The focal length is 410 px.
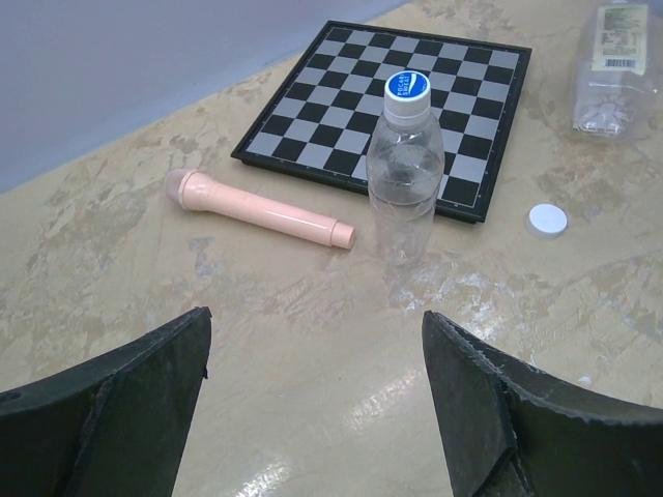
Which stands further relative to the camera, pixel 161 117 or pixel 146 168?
pixel 161 117

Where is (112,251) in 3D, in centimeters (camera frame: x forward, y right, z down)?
(47.4, -26.7, -0.1)

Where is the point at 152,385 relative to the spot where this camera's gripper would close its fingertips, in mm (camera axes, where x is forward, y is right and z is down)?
(-47, -38, 9)

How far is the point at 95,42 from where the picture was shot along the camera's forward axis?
51.4 cm

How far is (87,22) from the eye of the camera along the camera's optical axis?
1.623 ft

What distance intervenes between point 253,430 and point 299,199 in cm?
25.8

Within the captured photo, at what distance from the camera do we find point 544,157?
486 millimetres

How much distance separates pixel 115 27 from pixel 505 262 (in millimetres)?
558

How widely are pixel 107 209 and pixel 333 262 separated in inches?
11.94

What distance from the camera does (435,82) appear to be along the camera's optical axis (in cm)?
54.4

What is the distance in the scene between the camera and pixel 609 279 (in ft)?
1.309

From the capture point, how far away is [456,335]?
0.370ft

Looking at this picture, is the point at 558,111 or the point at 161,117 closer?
the point at 558,111

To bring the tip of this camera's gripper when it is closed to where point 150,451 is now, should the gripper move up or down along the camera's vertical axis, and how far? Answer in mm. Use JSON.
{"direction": "down", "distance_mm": 25}

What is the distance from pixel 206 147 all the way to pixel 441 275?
1.173ft

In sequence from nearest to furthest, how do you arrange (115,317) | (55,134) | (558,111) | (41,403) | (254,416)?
(41,403)
(254,416)
(115,317)
(558,111)
(55,134)

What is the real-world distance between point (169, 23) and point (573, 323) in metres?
0.614

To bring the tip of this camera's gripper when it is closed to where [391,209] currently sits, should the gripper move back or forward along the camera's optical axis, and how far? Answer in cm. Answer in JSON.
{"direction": "forward", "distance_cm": 18.7}

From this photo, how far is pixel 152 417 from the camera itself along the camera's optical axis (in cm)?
10.0

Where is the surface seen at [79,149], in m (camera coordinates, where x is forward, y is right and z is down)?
(0.577, -0.374, -0.147)

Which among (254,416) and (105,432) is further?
(254,416)

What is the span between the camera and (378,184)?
0.314 metres

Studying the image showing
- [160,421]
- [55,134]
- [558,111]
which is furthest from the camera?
[55,134]

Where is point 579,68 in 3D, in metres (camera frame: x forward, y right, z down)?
(0.509, 0.308, -0.234)

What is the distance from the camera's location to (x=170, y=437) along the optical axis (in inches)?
4.39

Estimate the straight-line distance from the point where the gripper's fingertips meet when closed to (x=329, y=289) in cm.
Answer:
27.4

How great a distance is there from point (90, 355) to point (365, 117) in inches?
16.41
